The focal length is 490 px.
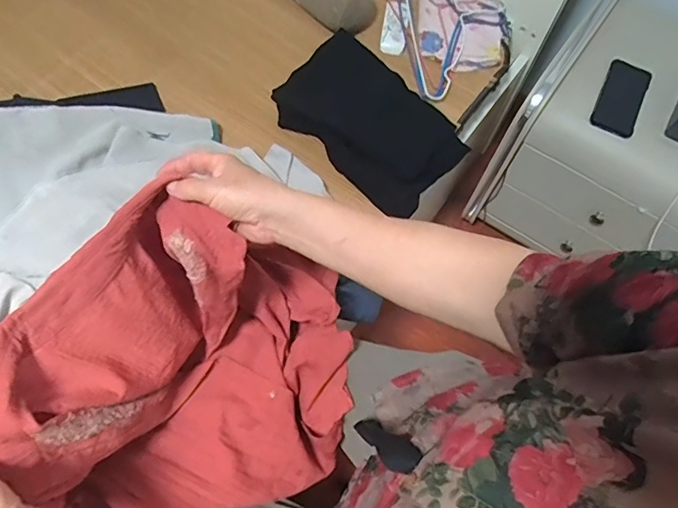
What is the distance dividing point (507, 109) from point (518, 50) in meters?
0.19

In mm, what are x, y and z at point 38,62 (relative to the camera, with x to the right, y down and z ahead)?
(-650, -413, 1065)

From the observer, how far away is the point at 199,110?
1.00 metres

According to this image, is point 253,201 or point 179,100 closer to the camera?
point 253,201

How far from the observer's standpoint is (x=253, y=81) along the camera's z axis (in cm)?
100.3

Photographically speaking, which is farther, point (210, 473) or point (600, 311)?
point (210, 473)

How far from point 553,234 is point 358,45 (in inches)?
23.71

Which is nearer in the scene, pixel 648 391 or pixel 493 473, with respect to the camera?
pixel 648 391

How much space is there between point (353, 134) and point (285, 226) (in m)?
0.49

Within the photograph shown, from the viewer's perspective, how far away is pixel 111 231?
461 mm

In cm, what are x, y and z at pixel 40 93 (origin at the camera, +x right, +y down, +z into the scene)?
(-62.7, -33.8, 103.7)

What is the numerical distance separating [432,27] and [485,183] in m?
0.36

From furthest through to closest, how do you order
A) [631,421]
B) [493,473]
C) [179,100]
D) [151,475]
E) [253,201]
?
1. [179,100]
2. [151,475]
3. [253,201]
4. [493,473]
5. [631,421]

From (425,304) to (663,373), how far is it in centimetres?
19.5

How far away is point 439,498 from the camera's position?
0.31 m

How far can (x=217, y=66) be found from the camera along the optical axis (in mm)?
1041

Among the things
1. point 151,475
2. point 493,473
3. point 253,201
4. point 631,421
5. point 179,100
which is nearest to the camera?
point 631,421

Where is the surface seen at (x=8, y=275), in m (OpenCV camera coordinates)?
(-0.405, 0.026, 0.604)

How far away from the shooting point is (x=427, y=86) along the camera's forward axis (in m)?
0.95

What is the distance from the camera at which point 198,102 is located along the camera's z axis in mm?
1010

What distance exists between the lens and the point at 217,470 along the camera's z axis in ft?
1.91

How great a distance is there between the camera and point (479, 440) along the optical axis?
321 mm

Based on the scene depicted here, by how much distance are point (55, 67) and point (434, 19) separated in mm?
817
